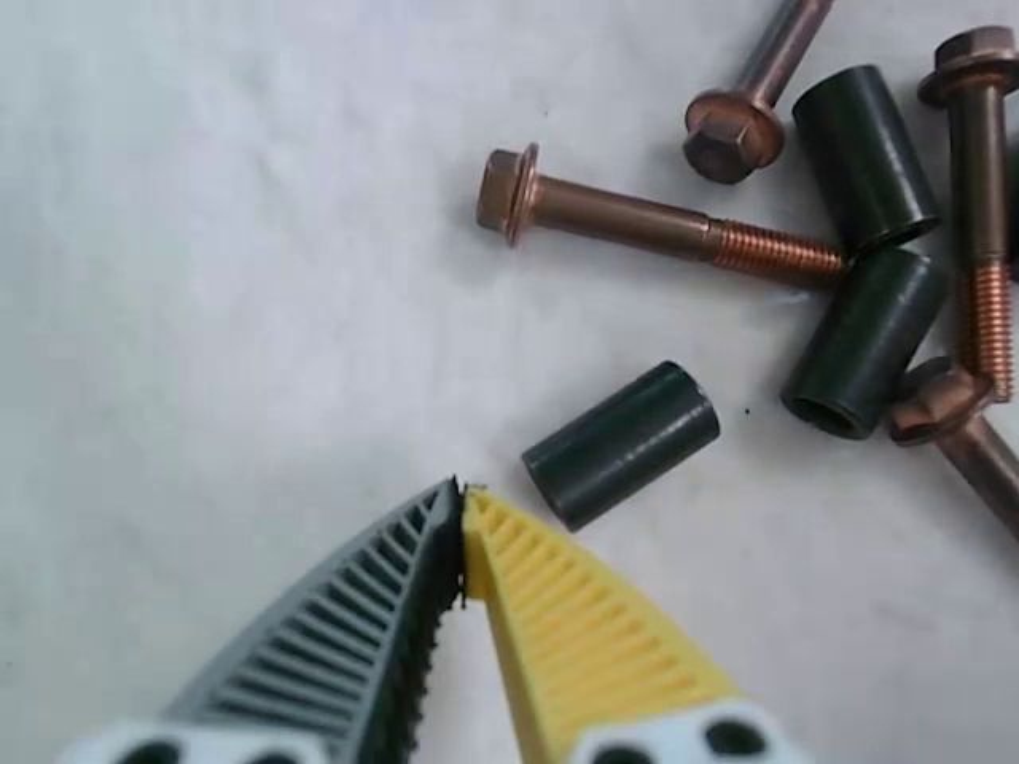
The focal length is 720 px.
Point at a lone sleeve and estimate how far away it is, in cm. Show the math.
Location: (621, 444)
Edges: (543, 496), (703, 391)
Size in the image = √((703 − 543)² + (496 − 391)²) = 191 px
Actual size ≈ 3.6 cm
Distance = focal length × actual size ÷ size in the image = 720 × 3.6 ÷ 191 = 13.6 cm
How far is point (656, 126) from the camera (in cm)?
15.2
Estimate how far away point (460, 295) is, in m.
0.15
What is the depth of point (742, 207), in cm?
14.8
